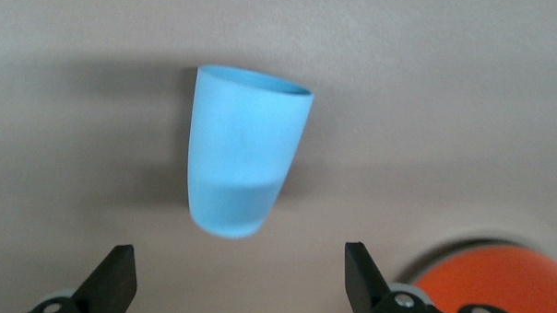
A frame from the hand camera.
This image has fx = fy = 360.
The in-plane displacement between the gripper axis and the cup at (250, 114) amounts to 0 cm to the right and 6 cm up.
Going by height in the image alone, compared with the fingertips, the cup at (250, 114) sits higher.
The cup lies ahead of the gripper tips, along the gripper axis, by 6 cm.
